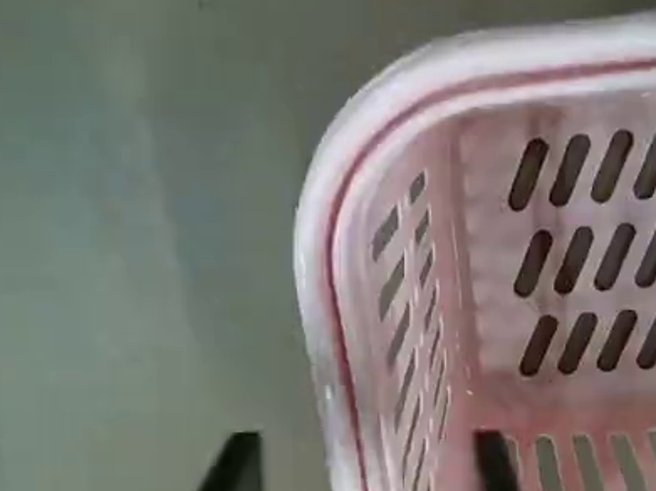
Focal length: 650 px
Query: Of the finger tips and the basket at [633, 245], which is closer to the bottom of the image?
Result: the finger tips
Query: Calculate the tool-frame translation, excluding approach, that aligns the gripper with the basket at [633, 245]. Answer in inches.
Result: 4.3 in right; 1.2 in up
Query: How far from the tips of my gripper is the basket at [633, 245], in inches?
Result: 7.1 in
